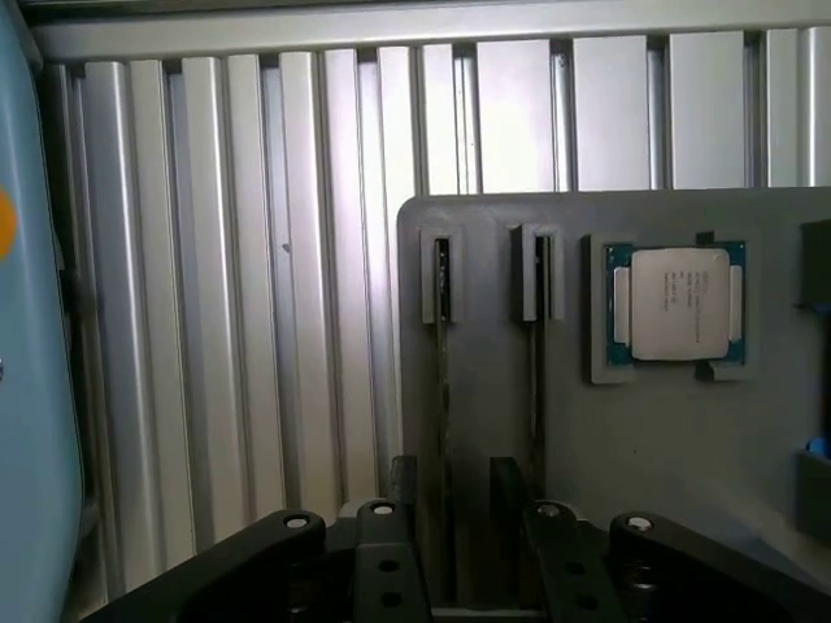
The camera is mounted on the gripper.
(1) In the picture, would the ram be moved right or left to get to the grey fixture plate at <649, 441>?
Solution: right
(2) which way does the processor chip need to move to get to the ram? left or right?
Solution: left
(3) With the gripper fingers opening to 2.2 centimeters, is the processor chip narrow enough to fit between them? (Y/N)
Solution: N
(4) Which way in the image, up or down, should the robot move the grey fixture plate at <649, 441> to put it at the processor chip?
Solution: up
